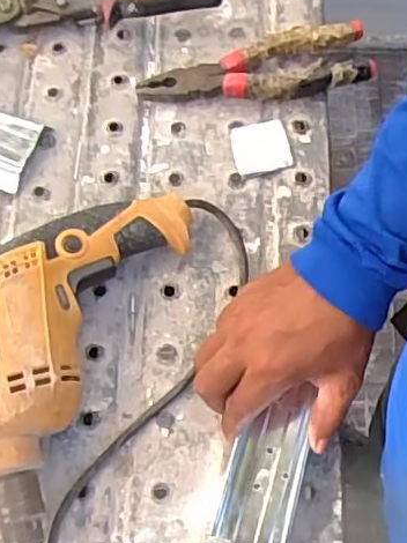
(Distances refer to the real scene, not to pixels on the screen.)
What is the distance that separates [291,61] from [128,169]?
0.173m

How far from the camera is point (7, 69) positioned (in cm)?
63.6

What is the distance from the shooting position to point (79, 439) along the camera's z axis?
48.9 cm

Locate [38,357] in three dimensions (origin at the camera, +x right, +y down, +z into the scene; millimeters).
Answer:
(-107, 57, 459)

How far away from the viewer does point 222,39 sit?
2.105 ft

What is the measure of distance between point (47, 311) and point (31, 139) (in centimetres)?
17.8

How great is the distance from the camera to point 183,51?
63.5cm

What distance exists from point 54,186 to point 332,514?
33.4 cm

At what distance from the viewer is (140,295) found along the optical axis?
537 millimetres

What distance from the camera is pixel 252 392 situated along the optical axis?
1.405ft

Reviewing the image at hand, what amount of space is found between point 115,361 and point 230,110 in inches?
9.32

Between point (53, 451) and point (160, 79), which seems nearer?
point (53, 451)

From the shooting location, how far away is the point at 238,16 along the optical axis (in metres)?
0.648

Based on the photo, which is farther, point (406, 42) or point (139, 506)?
point (406, 42)

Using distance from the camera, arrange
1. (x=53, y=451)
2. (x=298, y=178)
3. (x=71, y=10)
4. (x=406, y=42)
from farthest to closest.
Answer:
(x=406, y=42), (x=71, y=10), (x=298, y=178), (x=53, y=451)

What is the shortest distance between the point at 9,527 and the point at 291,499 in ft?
0.594

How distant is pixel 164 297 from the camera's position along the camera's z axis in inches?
21.00

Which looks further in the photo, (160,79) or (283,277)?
(160,79)

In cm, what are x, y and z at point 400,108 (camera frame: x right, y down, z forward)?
(11.3, -9.3, 40.4)

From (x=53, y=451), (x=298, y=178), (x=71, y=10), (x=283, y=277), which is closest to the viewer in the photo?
(x=283, y=277)

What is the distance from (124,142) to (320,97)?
0.171 metres

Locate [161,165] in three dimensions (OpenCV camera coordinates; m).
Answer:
(-0.034, -0.086, 0.584)

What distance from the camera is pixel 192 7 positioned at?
2.054ft
